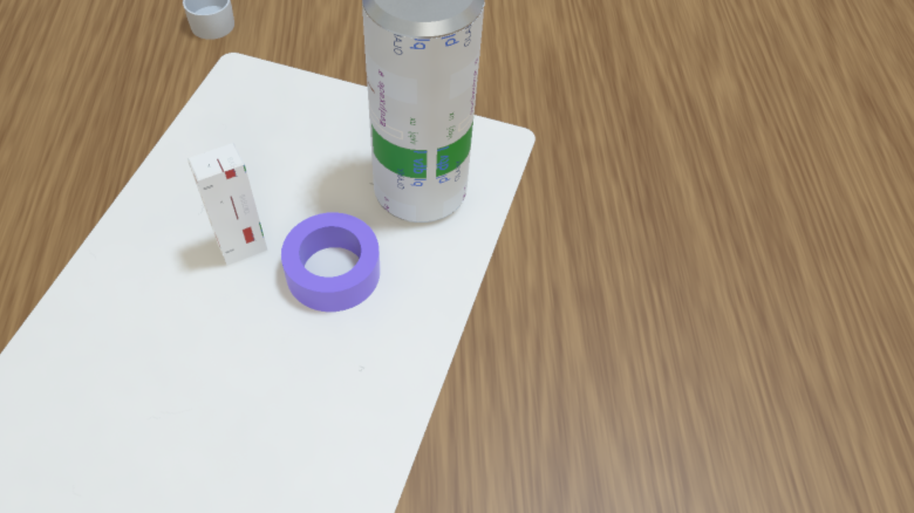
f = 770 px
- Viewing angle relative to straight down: 35°
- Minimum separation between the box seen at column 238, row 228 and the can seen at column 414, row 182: 0.067 m
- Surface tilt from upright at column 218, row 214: 0°
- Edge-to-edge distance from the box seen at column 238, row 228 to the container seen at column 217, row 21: 0.166 m
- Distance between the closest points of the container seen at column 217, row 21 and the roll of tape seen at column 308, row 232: 0.182 m
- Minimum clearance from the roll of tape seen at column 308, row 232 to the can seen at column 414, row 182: 0.022 m
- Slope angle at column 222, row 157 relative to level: 0°
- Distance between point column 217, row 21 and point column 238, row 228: 0.185 m
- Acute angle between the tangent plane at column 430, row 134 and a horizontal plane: 90°
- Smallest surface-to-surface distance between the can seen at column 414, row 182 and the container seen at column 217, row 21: 0.160 m
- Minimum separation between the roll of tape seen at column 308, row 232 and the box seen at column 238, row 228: 0.014 m
